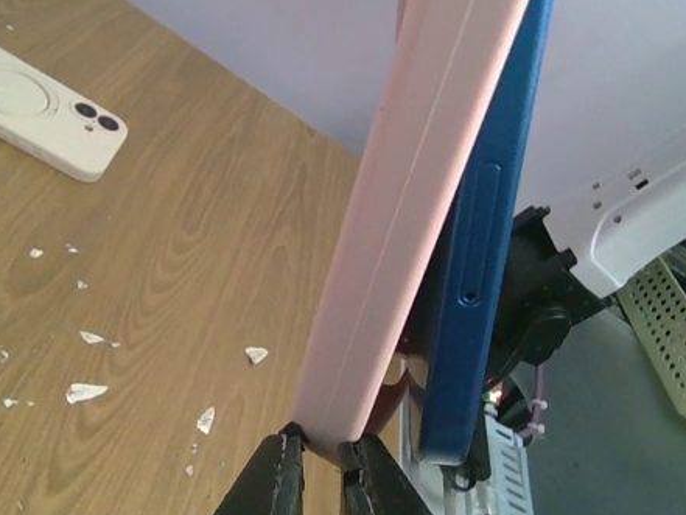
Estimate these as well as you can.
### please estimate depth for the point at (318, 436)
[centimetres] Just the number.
9.2

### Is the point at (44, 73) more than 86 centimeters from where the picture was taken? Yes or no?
no

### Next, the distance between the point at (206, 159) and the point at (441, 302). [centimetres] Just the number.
44.9

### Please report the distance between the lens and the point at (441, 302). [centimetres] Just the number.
8.6

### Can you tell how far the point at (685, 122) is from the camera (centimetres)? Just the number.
69.8

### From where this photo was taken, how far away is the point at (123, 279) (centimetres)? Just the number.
37.3

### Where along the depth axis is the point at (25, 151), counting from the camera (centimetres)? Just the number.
38.7

